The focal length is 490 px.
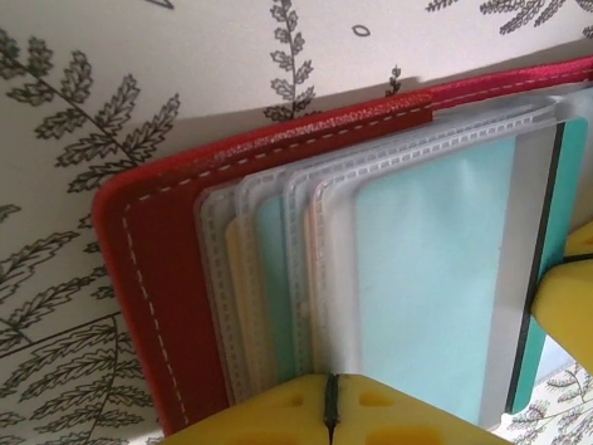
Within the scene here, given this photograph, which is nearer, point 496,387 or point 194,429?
point 194,429

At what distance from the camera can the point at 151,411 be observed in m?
0.090

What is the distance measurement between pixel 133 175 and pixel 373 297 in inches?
1.84

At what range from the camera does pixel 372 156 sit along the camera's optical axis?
0.076 metres

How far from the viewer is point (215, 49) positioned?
0.066 m

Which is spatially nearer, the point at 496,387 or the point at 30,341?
the point at 30,341

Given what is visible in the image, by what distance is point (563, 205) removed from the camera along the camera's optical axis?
106mm

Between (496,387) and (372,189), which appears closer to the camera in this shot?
(372,189)

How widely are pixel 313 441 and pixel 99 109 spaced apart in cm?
5.1

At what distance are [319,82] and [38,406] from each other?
0.067 metres

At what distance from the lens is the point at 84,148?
2.51 inches

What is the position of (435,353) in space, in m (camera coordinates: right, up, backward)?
(0.031, -0.029, -0.107)

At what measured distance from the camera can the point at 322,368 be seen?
0.089m

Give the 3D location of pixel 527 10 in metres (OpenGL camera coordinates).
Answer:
(0.043, 0.040, -0.089)

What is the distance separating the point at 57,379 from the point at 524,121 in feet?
0.299

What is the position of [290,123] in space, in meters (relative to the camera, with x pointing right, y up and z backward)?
(-0.001, 0.015, -0.076)

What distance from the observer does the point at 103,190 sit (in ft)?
0.217

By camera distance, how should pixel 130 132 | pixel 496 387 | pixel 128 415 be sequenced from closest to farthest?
pixel 130 132 < pixel 128 415 < pixel 496 387

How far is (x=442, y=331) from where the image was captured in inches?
4.15

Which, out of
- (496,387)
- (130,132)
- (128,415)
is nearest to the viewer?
(130,132)

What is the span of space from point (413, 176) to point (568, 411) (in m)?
0.182

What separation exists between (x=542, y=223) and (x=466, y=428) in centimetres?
5.7

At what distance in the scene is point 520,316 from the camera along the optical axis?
0.390ft
